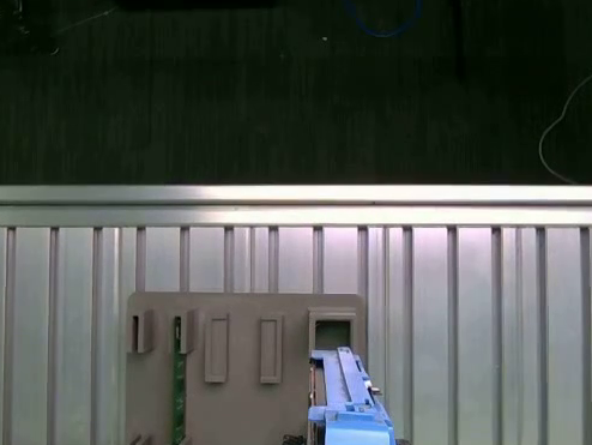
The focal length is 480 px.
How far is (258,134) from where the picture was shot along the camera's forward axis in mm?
1258

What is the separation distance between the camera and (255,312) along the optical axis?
405mm

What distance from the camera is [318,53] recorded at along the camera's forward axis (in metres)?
1.272

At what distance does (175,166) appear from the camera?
1263 mm

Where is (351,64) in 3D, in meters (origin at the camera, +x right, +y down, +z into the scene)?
(0.147, -0.414, 1.265)

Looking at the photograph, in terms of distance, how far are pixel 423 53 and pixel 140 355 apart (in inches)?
44.14

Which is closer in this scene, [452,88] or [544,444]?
[544,444]

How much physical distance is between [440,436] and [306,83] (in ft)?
3.380

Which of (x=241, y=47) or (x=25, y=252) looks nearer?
(x=25, y=252)

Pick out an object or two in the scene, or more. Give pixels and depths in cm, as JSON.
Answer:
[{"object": "grey fixture", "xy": [246, 382], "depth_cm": 39.9}, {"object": "disk", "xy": [344, 422], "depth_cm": 12.9}]

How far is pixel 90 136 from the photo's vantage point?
1.283 meters

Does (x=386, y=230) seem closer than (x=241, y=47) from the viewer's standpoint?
Yes

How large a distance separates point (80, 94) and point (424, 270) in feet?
3.855

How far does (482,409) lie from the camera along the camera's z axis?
401 mm

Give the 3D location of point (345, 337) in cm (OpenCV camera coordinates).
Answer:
(4.3, 9.9, 40.2)

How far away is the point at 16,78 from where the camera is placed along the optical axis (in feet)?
4.293

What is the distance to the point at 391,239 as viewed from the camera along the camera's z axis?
42.0cm

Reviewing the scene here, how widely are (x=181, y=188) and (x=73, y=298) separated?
13.8cm
